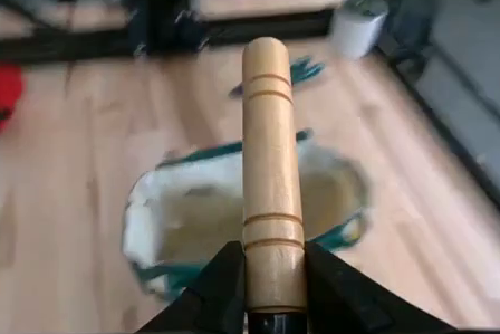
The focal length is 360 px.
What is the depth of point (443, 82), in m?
2.031
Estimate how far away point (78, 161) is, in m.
0.486
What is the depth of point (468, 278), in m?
0.420
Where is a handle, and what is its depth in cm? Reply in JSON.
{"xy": [273, 239], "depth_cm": 9.7}
